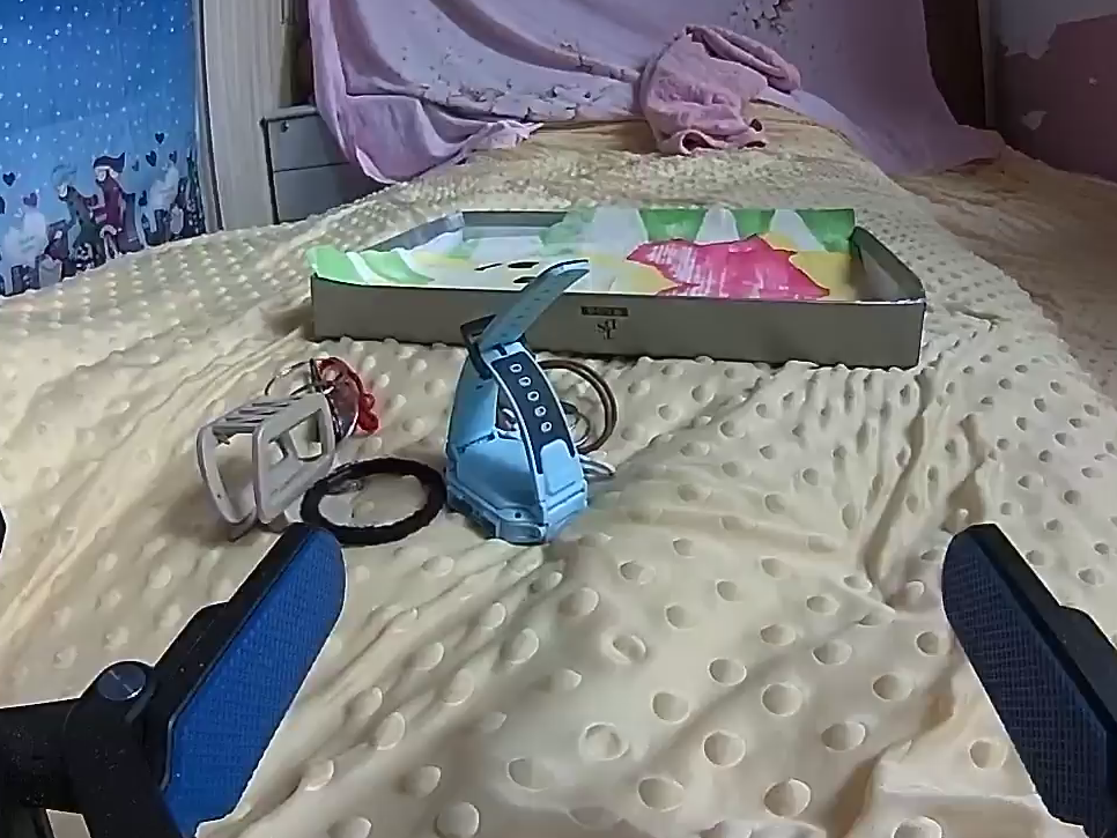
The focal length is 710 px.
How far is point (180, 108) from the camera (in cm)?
111.1
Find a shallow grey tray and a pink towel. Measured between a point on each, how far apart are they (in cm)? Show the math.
Shallow grey tray: pixel (878, 326), depth: about 33.5 cm
Pink towel: pixel (698, 87), depth: about 139.4 cm
Gap across the image: about 48.9 cm
Depth gap = 139.4 - 33.5 = 105.9 cm
Total distance = sqrt(gap across the image^2 + depth gap^2) = sqrt(48.9^2 + 105.9^2) = 116.6 cm
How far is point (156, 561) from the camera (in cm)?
20.7
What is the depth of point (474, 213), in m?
0.60
